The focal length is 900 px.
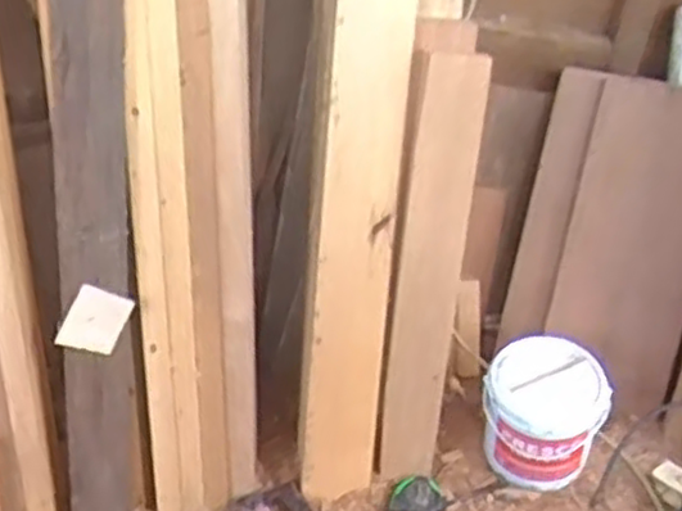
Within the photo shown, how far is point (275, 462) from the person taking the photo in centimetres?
147.1

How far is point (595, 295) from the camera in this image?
152.1cm

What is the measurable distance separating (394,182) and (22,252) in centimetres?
50.8

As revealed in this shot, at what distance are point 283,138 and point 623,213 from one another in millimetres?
570

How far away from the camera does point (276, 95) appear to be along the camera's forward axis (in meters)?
1.483

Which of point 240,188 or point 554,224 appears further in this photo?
point 554,224

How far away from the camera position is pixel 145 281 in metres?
1.224

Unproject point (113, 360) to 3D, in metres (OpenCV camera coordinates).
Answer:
(-0.321, 0.148, 1.257)

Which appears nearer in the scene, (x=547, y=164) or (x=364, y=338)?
(x=364, y=338)

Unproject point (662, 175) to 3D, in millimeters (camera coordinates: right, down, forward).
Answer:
(496, -124, 1396)

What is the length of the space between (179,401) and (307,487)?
0.860 ft

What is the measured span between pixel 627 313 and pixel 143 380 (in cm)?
79.7

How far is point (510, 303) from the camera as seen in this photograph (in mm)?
1637

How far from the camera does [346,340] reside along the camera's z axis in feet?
4.381

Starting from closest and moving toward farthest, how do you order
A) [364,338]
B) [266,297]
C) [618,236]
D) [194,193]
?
[194,193] < [364,338] < [618,236] < [266,297]

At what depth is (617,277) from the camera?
58.90 inches

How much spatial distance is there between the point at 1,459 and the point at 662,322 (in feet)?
3.450

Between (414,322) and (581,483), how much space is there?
42.2 centimetres

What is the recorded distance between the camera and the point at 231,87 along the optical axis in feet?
3.629

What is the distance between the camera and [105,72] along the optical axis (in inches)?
41.72

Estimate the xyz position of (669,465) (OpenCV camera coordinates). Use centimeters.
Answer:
(52.5, 33.6, 144.3)

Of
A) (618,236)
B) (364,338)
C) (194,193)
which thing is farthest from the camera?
(618,236)

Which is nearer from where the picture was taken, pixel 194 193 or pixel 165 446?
pixel 194 193
